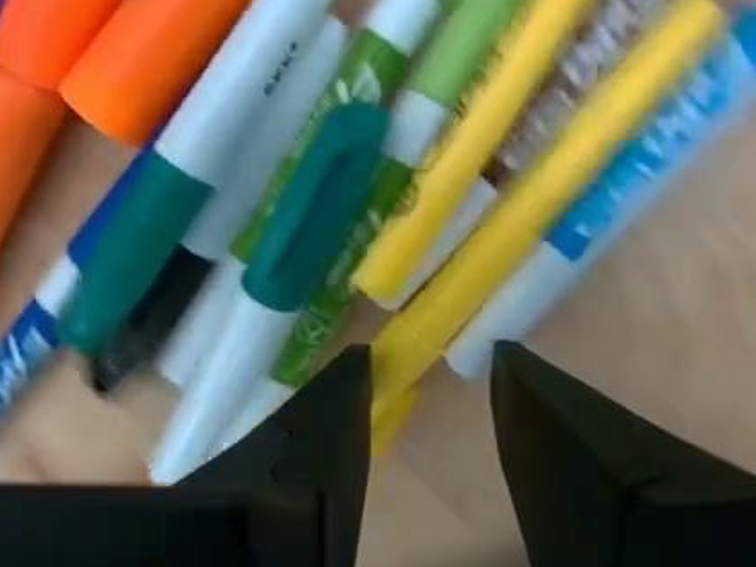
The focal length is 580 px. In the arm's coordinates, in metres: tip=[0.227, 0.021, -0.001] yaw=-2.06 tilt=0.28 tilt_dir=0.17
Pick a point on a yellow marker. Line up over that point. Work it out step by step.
Yellow marker: at (409, 344)
Going straight down, the gripper lands at: (426, 365)
Error right in the image ≈ -0.004 m
Error up in the image ≈ 0.005 m
Image right, in the arm's axes = (cos(yaw), sin(yaw)) = (cos(-2.06), sin(-2.06)) = (-0.470, -0.883)
Image up, in the arm's axes = (-sin(yaw), cos(yaw)) = (0.883, -0.470)
Move = error right * image right + error up * image up = -0.004 * (-0.470, -0.883) + 0.005 * (0.883, -0.470) = (0.006, 0.001) m
Goal = tip + move = (0.227, 0.021) + (0.006, 0.001) = (0.233, 0.022) m
Distance to move = sqrt(0.006^2 + 0.001^2) = 0.006 m
Already lined up (within 0.02 m)? 0.006 < 0.02, so yes
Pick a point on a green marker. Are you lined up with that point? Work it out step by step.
Green marker: at (458, 54)
Going straight down, the gripper lands at: (426, 365)
Error right in the image ≈ 0.004 m
Error up in the image ≈ 0.056 m
Image right, in the arm's axes = (cos(yaw), sin(yaw)) = (cos(-2.06), sin(-2.06)) = (-0.470, -0.883)
Image up, in the arm's axes = (-sin(yaw), cos(yaw)) = (0.883, -0.470)
Move = error right * image right + error up * image up = 0.004 * (-0.470, -0.883) + 0.056 * (0.883, -0.470) = (0.048, -0.030) m
Goal = tip + move = (0.227, 0.021) + (0.048, -0.030) = (0.275, -0.009) m
Distance to move = sqrt(0.048^2 + (-0.030)^2) = 0.057 m
Lined up (within 0.02 m)? 0.057 >= 0.02, so no
